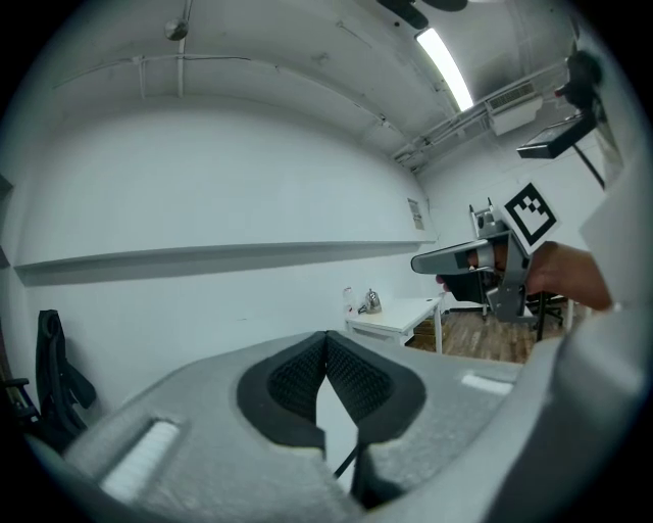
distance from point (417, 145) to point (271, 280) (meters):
3.1
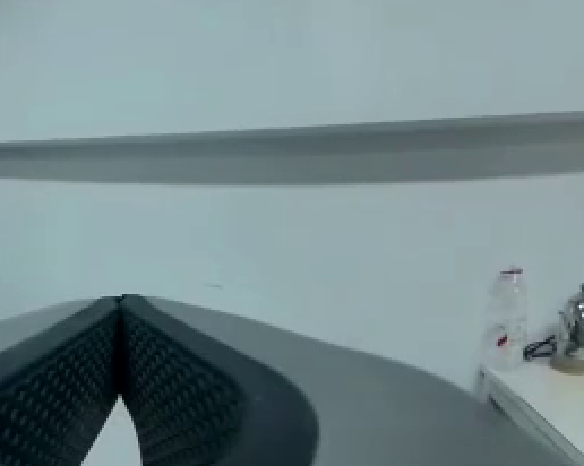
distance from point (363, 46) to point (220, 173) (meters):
0.6
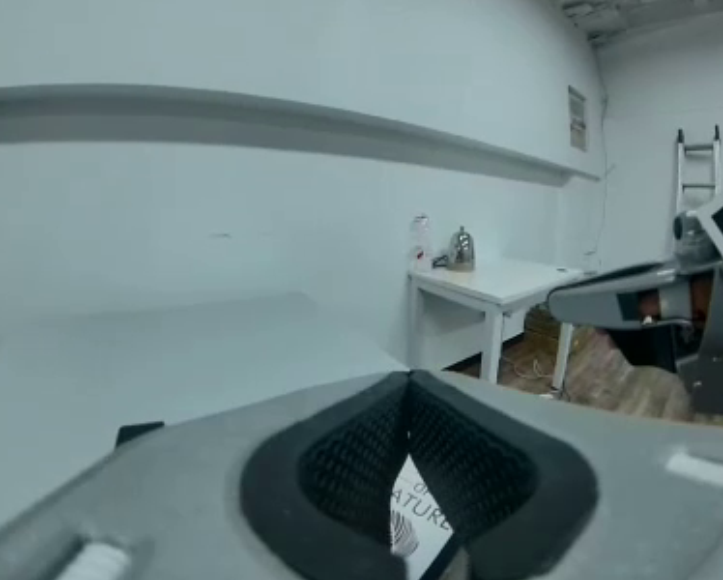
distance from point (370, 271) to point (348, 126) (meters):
0.7
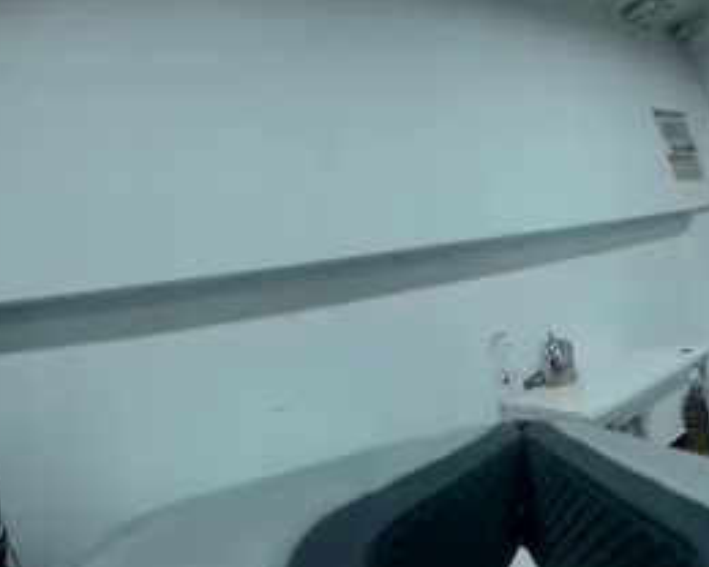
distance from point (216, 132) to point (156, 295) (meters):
0.6
